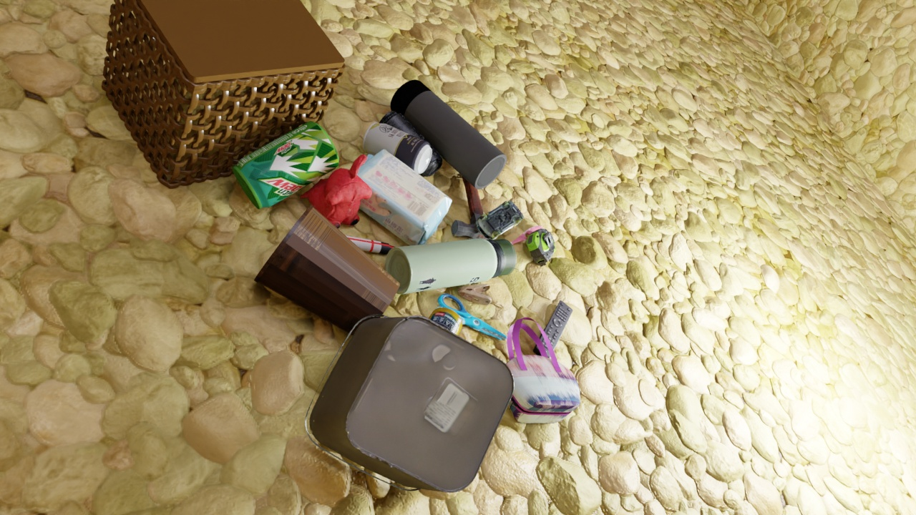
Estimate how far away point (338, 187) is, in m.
0.998
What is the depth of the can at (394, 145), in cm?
118.1
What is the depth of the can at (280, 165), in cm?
101.0
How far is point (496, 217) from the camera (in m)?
1.183
